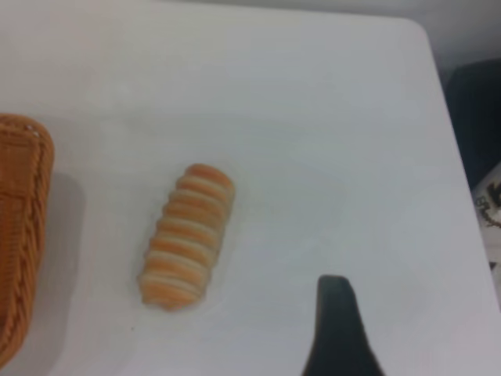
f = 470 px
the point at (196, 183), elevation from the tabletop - 0.042 m
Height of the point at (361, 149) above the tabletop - 0.000 m
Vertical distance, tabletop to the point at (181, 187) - 0.038 m
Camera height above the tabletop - 0.444 m
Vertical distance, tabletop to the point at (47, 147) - 0.085 m
